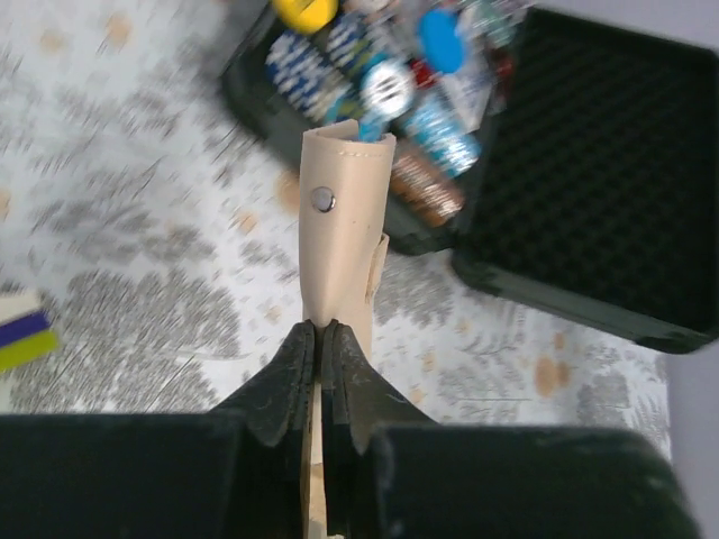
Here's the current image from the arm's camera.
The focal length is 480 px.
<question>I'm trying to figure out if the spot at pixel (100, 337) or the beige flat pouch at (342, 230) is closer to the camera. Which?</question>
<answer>The beige flat pouch at (342, 230).</answer>
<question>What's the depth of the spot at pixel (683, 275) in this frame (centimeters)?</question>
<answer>About 41.0 cm.</answer>
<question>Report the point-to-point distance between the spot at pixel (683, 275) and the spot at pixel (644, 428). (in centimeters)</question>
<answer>About 40.6 cm.</answer>
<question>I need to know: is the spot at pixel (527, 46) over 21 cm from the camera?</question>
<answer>Yes.</answer>
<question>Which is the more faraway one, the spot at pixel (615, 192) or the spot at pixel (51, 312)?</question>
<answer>The spot at pixel (615, 192).</answer>
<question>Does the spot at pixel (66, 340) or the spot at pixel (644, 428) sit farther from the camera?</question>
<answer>The spot at pixel (644, 428).</answer>
